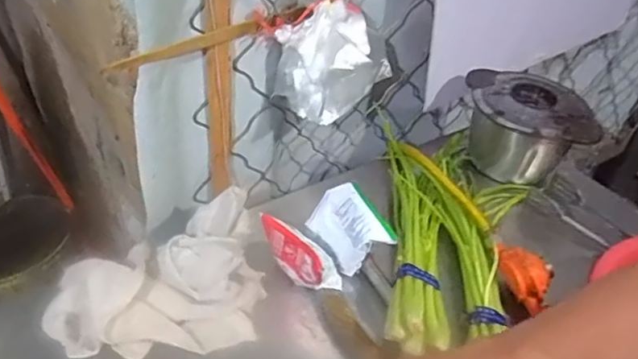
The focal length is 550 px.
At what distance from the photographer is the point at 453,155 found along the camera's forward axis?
3.343ft

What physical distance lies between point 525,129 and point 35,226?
1.198 metres

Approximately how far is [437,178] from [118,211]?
26.01 inches

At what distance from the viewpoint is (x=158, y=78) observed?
77.9 centimetres

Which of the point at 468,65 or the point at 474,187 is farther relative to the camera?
the point at 468,65

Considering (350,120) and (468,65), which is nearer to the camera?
(350,120)

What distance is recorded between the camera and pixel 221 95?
0.911m

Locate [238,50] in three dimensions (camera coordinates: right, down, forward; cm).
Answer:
(-13.1, -20.9, 88.0)

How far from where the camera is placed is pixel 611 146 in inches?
67.79

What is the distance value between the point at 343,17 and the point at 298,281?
1.441 feet

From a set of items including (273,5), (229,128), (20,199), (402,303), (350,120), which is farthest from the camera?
(20,199)

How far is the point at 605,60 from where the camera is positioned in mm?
1427

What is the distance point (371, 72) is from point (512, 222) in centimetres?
34.2

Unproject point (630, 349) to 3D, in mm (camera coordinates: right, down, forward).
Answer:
(196, 107, 375)

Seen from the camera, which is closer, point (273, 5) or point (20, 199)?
point (273, 5)

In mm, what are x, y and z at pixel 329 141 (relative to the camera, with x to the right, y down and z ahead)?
(20, -83, 1200)

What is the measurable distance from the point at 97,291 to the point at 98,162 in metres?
0.491

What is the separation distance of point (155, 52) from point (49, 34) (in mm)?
427

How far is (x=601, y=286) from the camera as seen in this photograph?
39.5 centimetres

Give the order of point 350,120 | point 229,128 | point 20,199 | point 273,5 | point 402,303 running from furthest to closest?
point 20,199
point 350,120
point 229,128
point 273,5
point 402,303

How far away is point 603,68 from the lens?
1.451 m

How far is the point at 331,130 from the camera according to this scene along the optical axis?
1.181 metres

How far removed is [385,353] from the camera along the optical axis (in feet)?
2.236
